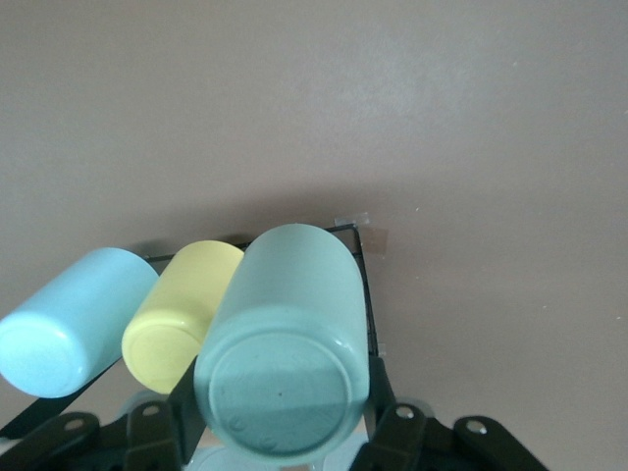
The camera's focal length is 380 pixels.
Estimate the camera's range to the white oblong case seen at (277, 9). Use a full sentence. No white oblong case in view, so I can't say.
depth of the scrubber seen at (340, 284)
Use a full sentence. This image doesn't seem to have a scrubber in it.
i need the depth for the point at (568, 51)
Use a full sentence. From the viewpoint of this photo, the point at (568, 51) is 29.4 centimetres away.
Where in the image do you see a green cup, and how far from the camera (in centimeters)? (286, 343), 10.9 centimetres
The point at (230, 414) and the point at (482, 244): how much farther off is the second one? Use a full sentence. The distance from the camera to the point at (482, 244) exceeds that to the point at (230, 414) by 21.7 centimetres.
